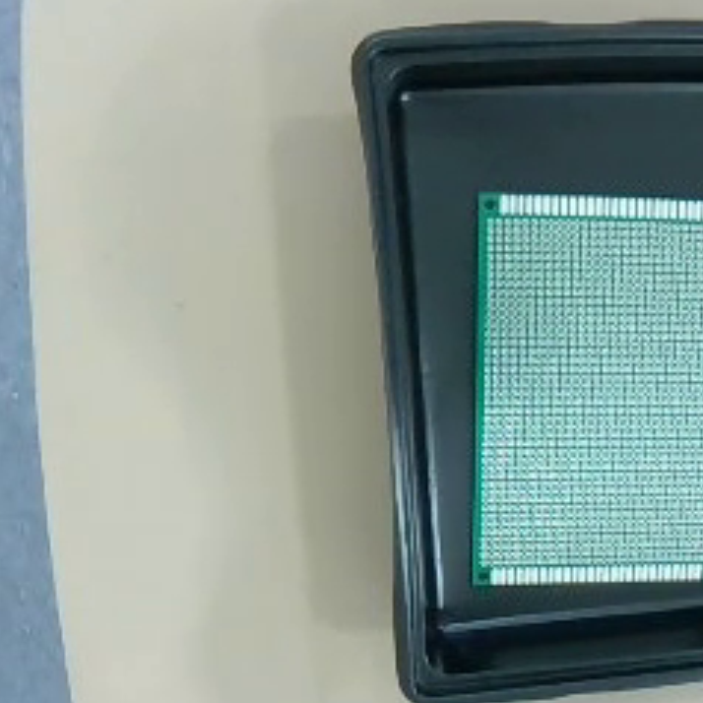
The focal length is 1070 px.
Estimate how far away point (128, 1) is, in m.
0.274
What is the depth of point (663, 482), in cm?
32.4
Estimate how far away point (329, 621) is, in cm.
33.3
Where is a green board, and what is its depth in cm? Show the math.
Location: (607, 293)
Edges: (604, 582), (611, 198)
Apparent size = √((611 − 604)² + (582 − 198)²) = 384 px
Physical size ≈ 11.8 cm
Depth = focal length × physical size ÷ apparent size = 1070 × 11.8 ÷ 384 = 32.9 cm
